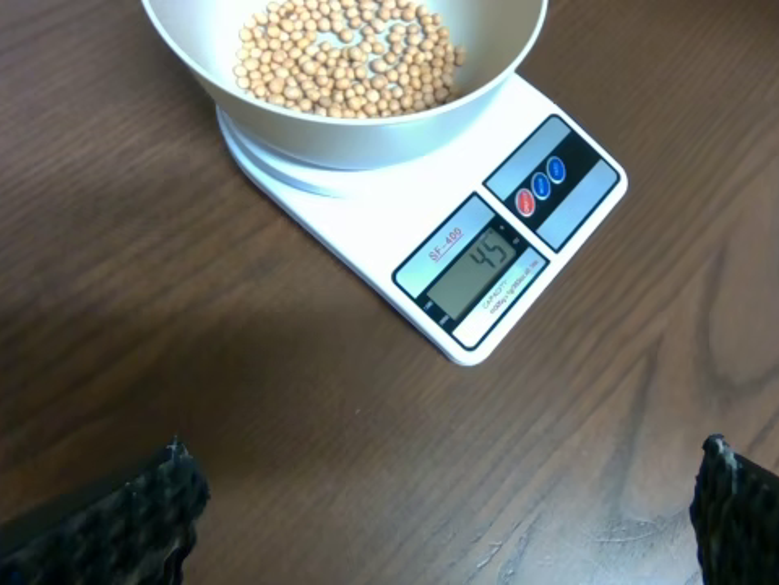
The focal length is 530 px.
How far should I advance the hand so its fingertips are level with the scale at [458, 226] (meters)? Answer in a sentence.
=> The approach-axis offset between the TCP and the scale at [458, 226] is 0.190 meters.
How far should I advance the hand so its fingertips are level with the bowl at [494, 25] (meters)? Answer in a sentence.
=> The approach-axis offset between the TCP and the bowl at [494, 25] is 0.217 meters.
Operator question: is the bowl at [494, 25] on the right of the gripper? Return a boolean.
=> true
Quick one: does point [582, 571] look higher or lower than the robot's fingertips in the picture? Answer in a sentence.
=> In the picture, point [582, 571] appears lower than the robot's fingertips.
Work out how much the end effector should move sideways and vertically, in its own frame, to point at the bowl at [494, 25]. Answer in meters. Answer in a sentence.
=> In the gripper frame, pointing the fingers straight at the bowl at [494, 25] calls for a shift of 0.020 meters right and 0.076 meters up.
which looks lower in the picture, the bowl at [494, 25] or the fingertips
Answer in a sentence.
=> In the picture, the fingertips appear lower than the bowl at [494, 25].
